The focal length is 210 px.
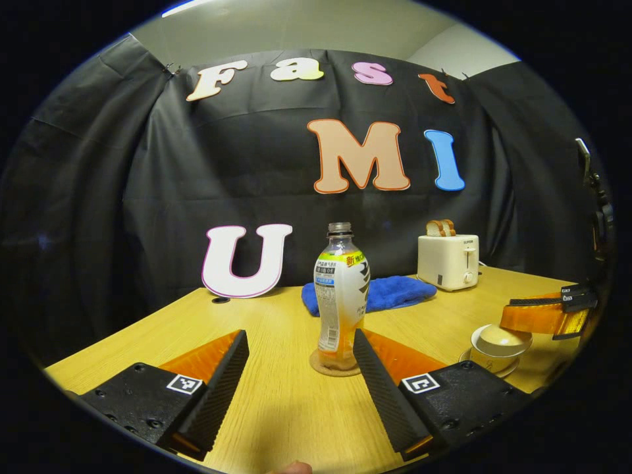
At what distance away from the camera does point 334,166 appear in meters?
0.702

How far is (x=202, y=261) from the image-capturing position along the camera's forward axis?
0.654 metres

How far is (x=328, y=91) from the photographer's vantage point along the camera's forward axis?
713 millimetres

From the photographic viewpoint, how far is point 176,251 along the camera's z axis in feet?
2.074

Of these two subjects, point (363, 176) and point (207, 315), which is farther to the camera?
point (363, 176)

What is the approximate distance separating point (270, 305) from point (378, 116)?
2.884 feet

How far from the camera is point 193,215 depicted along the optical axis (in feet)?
2.134

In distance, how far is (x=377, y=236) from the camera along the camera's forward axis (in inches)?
28.82

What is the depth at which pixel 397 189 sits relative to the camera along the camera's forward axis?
721 mm

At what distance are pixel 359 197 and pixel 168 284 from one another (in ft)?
2.569

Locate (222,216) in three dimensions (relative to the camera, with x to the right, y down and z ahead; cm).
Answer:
(-32.1, -8.0, 67.3)

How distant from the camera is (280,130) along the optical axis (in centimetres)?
69.2

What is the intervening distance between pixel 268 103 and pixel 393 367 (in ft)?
3.125

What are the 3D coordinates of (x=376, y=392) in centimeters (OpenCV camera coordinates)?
(3.3, 9.0, 7.7)

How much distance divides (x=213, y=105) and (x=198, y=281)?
0.823 meters

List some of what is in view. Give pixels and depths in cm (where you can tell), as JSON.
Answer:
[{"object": "round cork coaster", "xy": [324, 370], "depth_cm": 21.5}, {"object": "white teacup", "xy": [498, 345]}, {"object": "clear water bottle", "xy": [341, 296]}]

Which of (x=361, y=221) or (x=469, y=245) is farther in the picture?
(x=361, y=221)

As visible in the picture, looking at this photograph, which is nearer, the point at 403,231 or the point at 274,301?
the point at 274,301
